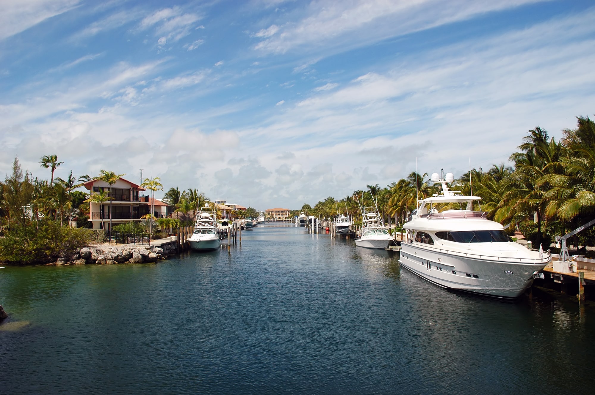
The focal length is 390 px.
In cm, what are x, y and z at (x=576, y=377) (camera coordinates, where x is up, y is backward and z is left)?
(-609, -1334, -944)

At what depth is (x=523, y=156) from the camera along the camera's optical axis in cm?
3759

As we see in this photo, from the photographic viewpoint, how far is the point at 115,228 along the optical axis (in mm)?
51438

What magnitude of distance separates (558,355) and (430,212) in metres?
17.4

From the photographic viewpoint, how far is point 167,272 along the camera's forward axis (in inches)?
1432

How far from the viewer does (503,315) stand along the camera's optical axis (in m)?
20.4

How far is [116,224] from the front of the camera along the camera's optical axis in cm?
5862

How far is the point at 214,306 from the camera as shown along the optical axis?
23797mm

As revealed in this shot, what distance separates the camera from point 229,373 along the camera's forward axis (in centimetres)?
1413

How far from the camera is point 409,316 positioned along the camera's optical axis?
21172mm

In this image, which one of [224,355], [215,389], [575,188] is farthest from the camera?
[575,188]

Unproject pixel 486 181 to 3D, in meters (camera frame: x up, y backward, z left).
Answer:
(2.00, -47.75, -22.88)

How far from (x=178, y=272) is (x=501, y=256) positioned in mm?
27208

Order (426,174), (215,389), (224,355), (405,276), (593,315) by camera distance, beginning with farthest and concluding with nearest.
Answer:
(426,174) → (405,276) → (593,315) → (224,355) → (215,389)

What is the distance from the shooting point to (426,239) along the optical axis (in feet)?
101

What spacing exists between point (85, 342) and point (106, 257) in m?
26.6

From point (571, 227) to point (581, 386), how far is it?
1863 centimetres

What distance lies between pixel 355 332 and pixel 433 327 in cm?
391

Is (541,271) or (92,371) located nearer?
(92,371)

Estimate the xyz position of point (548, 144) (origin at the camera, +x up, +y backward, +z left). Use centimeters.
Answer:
(453, -3341, -2128)

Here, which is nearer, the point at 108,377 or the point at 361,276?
the point at 108,377

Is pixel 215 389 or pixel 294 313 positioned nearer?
pixel 215 389

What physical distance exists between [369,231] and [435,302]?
3677 cm
